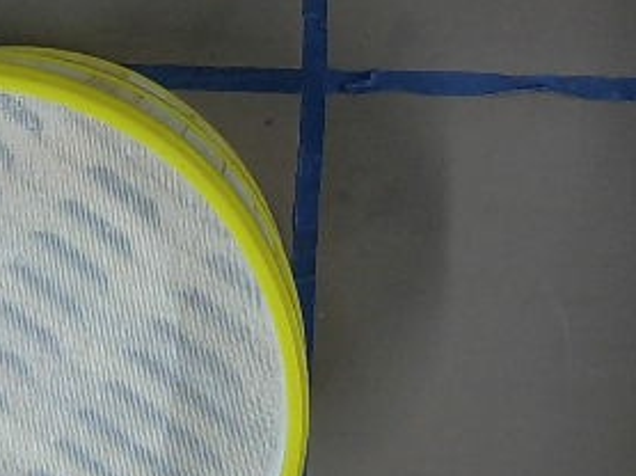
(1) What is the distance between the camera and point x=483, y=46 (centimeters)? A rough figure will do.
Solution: 44
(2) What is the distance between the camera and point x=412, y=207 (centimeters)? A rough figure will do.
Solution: 45
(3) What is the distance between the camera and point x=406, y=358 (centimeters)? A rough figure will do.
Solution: 46
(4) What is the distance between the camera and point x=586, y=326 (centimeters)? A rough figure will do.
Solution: 46
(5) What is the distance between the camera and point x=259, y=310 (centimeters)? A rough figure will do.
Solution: 36
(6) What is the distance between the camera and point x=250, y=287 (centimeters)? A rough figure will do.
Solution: 36
